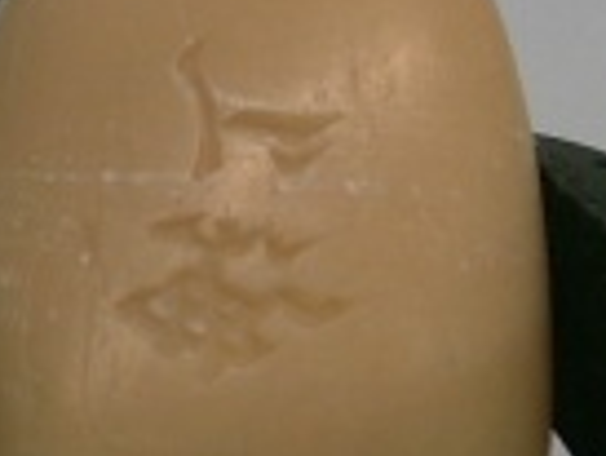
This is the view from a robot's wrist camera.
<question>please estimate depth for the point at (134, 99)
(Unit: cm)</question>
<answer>About 8.1 centimetres from the camera.</answer>
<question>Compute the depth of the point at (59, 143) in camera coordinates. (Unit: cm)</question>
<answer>8.1 centimetres.</answer>
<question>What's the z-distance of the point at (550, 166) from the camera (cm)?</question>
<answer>About 9.8 centimetres.</answer>
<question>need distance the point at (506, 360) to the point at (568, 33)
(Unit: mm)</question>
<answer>I get 178 millimetres.</answer>
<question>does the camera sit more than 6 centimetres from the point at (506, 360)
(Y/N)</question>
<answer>Y</answer>
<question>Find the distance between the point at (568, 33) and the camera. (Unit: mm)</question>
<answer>Its depth is about 245 millimetres.</answer>
